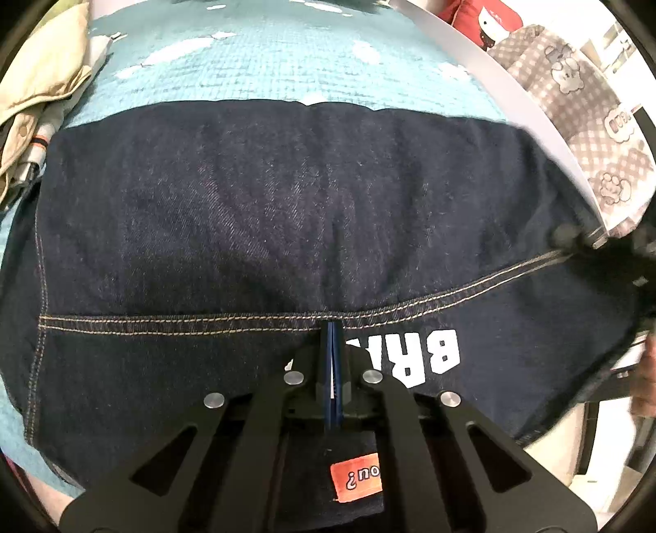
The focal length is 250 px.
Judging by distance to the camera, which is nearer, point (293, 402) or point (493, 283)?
point (293, 402)

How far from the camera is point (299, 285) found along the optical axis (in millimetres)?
130

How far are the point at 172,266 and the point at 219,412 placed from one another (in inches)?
3.26

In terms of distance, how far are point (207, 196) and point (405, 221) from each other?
0.122m

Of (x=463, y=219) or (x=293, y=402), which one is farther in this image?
(x=463, y=219)

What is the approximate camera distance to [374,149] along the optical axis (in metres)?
0.168

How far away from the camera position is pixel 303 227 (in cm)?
13.8

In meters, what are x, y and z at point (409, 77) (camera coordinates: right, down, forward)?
(0.131, -0.301, 0.305)

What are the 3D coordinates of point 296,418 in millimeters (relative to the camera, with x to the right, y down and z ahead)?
(-10, 48, 69)

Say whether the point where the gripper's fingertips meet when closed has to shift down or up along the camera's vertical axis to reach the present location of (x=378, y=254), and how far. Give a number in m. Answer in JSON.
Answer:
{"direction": "up", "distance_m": 0.041}

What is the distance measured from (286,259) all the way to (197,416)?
0.089 meters

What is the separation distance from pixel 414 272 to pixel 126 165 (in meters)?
0.203

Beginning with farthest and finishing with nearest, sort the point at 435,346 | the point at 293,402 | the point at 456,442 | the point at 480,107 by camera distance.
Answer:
the point at 480,107, the point at 435,346, the point at 293,402, the point at 456,442

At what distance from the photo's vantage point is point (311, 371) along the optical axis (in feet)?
0.297

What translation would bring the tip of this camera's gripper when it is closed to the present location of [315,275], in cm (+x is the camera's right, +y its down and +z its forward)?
(-0.6, -3.0, 0.4)

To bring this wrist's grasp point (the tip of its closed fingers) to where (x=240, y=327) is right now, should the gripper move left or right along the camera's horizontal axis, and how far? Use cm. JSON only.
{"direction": "left", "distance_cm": 4.3}

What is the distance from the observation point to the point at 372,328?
0.133 metres

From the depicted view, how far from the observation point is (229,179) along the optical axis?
5.22 inches

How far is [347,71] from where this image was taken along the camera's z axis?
0.267 metres

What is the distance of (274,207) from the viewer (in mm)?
136

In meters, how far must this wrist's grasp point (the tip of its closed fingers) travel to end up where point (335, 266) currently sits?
0.036

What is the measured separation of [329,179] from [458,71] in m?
0.565

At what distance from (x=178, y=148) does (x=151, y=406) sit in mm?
154

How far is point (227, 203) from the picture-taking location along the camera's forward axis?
0.422ft

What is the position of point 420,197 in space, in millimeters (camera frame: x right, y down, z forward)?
(65, -48, 164)

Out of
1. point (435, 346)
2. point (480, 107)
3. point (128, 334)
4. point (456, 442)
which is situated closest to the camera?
point (456, 442)
